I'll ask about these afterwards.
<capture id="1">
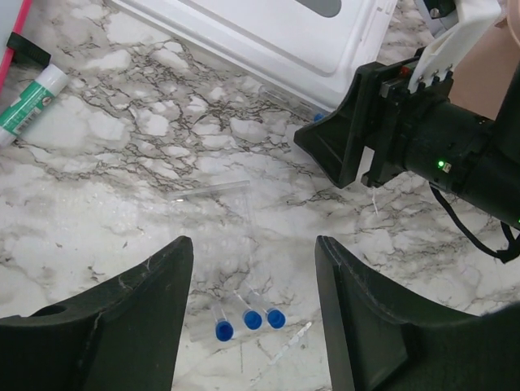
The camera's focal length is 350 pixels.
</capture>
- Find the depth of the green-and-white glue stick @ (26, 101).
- 30.3 cm.
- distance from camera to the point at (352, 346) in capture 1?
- 8.7 cm.
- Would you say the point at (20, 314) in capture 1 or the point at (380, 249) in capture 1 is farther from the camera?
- The point at (380, 249) in capture 1.
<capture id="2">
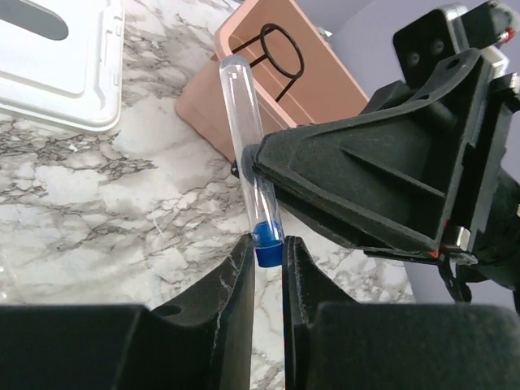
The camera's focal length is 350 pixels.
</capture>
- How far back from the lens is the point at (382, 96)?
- 19.9 cm.
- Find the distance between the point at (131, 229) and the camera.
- 39.8 cm.
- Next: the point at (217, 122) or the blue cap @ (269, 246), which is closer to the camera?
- The blue cap @ (269, 246).
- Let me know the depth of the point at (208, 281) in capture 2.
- 9.6 cm.
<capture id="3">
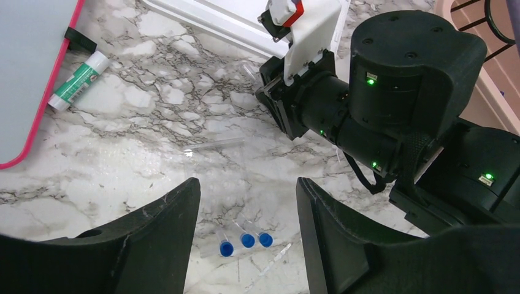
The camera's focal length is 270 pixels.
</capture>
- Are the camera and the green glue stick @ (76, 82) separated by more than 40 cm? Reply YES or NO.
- NO.
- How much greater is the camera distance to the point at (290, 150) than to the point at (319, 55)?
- 13.0 cm.
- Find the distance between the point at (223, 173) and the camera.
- 35.2 cm.
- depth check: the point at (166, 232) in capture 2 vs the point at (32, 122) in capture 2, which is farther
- The point at (166, 232) in capture 2.
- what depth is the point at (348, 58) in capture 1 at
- 38.0 cm.
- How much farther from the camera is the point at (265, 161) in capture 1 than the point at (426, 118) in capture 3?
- 20.5 cm.
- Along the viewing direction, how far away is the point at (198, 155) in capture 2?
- 49.2 cm.
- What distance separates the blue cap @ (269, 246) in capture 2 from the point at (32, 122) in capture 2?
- 33.7 cm.
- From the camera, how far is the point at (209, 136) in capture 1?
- 35.5 cm.
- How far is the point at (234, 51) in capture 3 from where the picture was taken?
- 36.8 cm.
